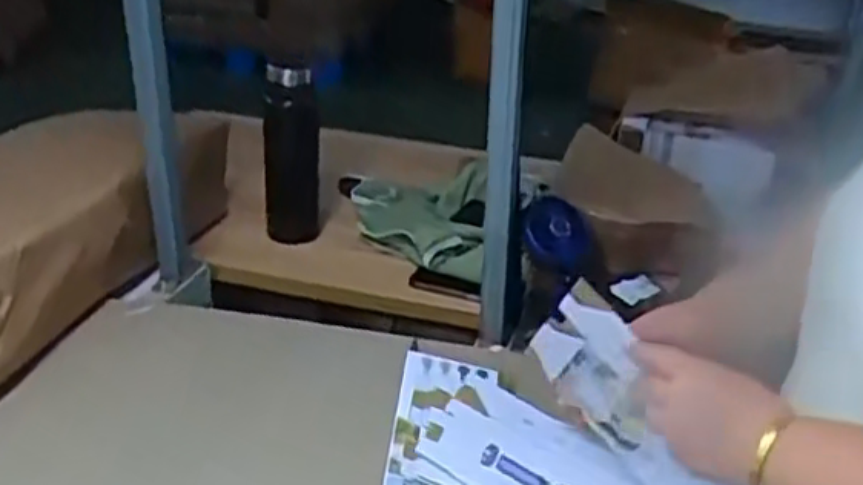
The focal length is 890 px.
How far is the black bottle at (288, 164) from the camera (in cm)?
129.7
